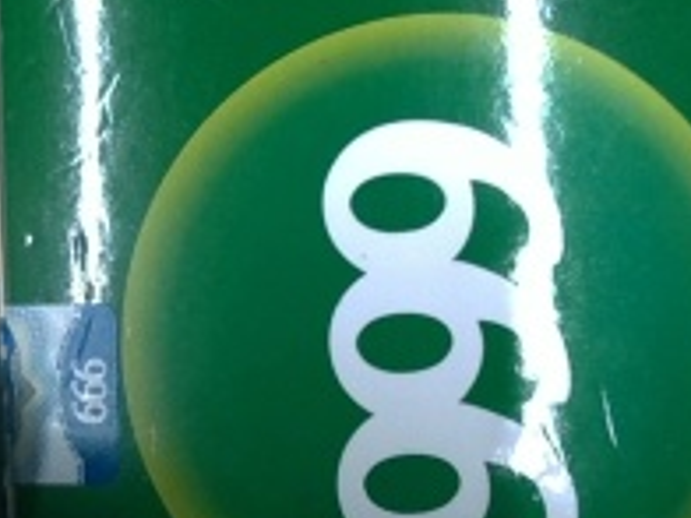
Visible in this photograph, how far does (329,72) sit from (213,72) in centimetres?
1.1

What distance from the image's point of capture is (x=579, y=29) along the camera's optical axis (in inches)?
2.80

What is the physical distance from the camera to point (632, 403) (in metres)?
0.069

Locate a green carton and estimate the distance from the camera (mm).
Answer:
[460,333], 69 mm

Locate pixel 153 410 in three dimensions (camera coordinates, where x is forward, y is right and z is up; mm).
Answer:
(70, -18, -14)

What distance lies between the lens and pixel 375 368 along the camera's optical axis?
6.9 centimetres

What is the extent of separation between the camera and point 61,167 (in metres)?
0.072

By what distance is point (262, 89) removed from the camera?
7.2 centimetres

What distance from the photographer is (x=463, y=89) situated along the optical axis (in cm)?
7.1

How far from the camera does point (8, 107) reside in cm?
7.3

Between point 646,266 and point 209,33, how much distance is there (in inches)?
1.79

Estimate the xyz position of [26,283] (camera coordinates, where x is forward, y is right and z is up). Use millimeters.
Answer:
(72, -30, -2)

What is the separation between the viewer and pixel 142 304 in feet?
0.233
